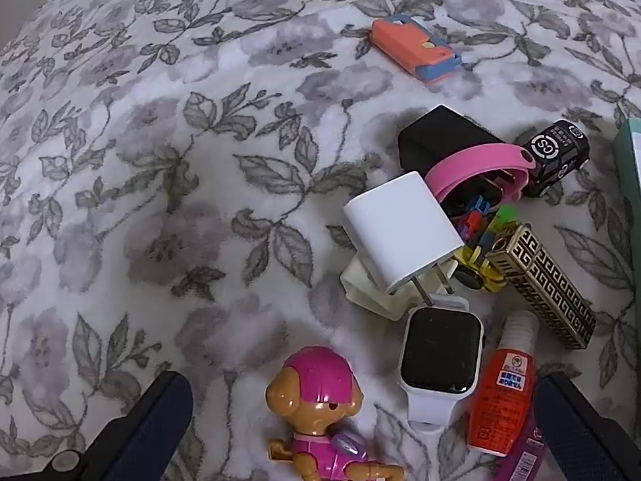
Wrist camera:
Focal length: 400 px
Suppose a detector swapped the horizontal pixel positions of the toy dog and the watch, with x growing rightward. Would the x-value it gives the watch be too small or too large?
too small
In a horizontally flipped copy of this image, which side of the charger would the glue bottle at <502, 397> be on, right or left?
left
To centre the watch, which direction would be productive to pan, left or right?
right
In top-left-origin pixel coordinates, is the y of the charger minus the y of the glue bottle at <502, 397> positive or negative?
negative
Imagine arms parked at each side of the frame. Which arm, right or left, would need to stretch more to reach the glue bottle at <502, 397>?
left
Sweeping upward from the bottom border of the picture, would the charger be reached after the glue bottle at <502, 397>?
yes
